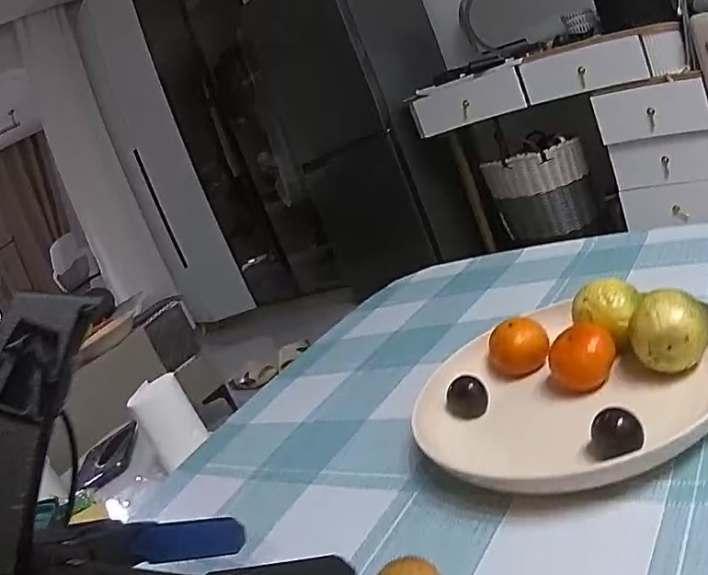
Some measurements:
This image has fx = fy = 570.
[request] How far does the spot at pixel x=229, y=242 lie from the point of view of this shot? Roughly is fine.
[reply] about 335 centimeters
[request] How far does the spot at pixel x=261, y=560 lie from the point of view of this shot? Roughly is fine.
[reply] about 33 centimeters
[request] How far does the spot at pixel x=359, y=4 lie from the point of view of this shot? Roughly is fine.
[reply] about 212 centimeters
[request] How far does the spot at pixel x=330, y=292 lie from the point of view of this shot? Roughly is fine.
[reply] about 308 centimeters
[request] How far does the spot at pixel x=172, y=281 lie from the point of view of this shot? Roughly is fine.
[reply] about 388 centimeters
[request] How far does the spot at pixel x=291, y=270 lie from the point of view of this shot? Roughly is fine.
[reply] about 315 centimeters
